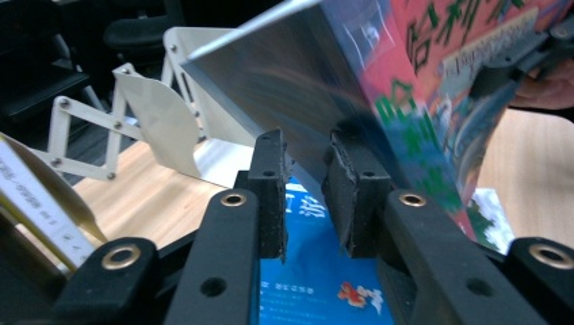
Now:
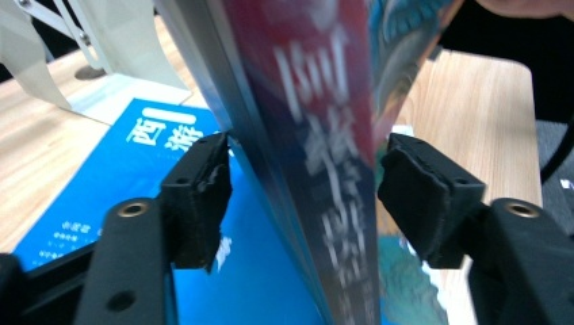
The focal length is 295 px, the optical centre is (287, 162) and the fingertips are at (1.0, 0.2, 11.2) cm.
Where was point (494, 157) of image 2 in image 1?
[561, 212]
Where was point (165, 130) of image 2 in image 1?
[295, 199]
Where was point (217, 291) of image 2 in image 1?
out of view
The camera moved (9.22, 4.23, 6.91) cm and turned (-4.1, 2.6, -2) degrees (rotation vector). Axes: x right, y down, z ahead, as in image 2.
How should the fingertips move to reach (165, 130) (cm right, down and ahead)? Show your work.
Match in image 1: (295, 199)
Lens distortion: small
With the camera's turn undone = (295, 199) rotated by (4.1, -2.6, 2) degrees = (281, 178)
Disparity in x = 281 − 165 = 116 px
Pixels from centre = 281 − 287 = -6 px
Depth = (focal length × move right − pixels from centre × move ahead) ÷ disparity = (295 × 9.22 − (-6) × 6.91) ÷ 116 = (2719.9 − (-41.46)) ÷ 116 = 2761.36 ÷ 116 = 23.8 cm
Right of the camera = (x − centre x) × depth ÷ focal length = (165 − 287) × 23.8 ÷ 295 = -9.8 cm
Down from the camera = (y − centre y) × depth ÷ focal length = (130 − 162) × 23.8 ÷ 295 = -2.6 cm
Offset = (right, down, depth) − fingertips = (-9.8, -2.6, 23.8) − (1.0, 0.2, 11.2) = (-10.8, -2.8, 12.6) cm
Would the fingertips close on that exact spot? no
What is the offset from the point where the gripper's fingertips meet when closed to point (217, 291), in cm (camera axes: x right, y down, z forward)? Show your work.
Match in image 1: out of view, so can't triangulate
Estimated depth ≈ 15.2 cm
Right of the camera = (x − centre x) × depth ÷ focal length = (217 − 287) × 15.2 ÷ 295 = -3.6 cm
Down from the camera = (y − centre y) × depth ÷ focal length = (291 − 162) × 15.2 ÷ 295 = 6.6 cm
Offset = (right, down, depth) − fingertips = (-3.6, 6.6, 15.2) − (1.0, 0.2, 11.2) = (-4.6, 6.4, 4.0) cm
Would the fingertips close on that exact spot? no
